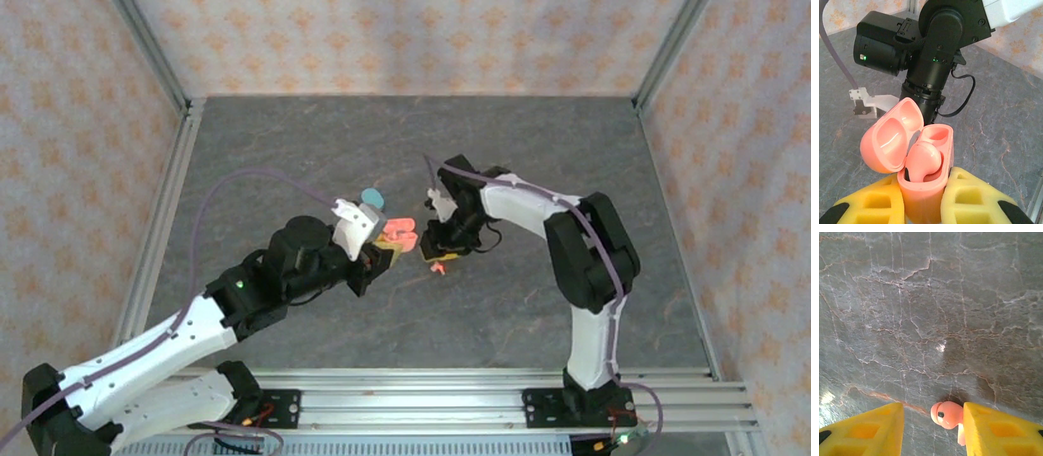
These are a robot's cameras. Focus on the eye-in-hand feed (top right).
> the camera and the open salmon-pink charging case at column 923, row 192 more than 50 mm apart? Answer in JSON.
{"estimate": true}
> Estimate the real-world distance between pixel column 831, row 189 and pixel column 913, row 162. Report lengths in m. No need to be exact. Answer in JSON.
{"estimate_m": 0.29}
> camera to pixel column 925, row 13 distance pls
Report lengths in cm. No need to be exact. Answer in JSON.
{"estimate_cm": 18}
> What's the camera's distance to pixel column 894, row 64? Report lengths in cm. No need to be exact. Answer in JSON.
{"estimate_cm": 23}
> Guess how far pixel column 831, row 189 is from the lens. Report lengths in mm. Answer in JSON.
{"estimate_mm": 294}
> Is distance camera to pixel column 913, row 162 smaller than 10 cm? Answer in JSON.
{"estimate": true}
